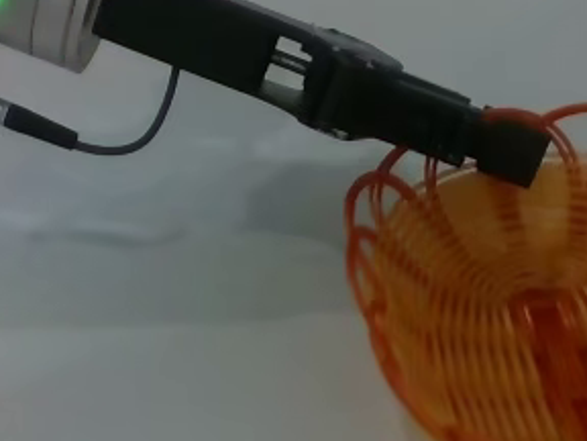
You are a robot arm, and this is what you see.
The real-world distance between pixel (241, 31) and pixel (571, 280) is approximately 13.7 cm.
The real-world distance between pixel (292, 72) and pixel (367, 415) is approximately 10.5 cm.
The real-world distance between pixel (457, 331) and pixel (573, 45) is approximately 22.4 cm.
Pixel (241, 31) has a depth from the camera of 36.2 cm.
As for pixel (367, 415) and pixel (573, 45), the farther away is pixel (573, 45).
Along the camera's viewing axis, pixel (127, 19) is 35.9 cm out.
The camera sees pixel (292, 72) at a depth of 37.2 cm.
Pixel (457, 331) lies at roughly 39.0 cm from the camera.
